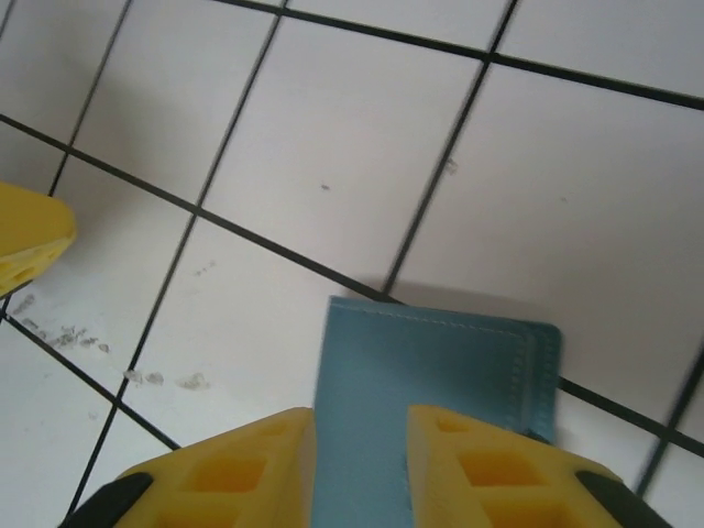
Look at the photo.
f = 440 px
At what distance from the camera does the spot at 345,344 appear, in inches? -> Around 6.2 inches.
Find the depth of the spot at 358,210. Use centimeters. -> The spot at 358,210 sits about 17.5 centimeters away.
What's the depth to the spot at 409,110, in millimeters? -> Close to 172 millimeters.
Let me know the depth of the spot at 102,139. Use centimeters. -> Roughly 23.1 centimeters from the viewpoint.
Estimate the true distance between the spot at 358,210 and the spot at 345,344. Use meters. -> Around 0.054 meters.
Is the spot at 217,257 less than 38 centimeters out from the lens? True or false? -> true
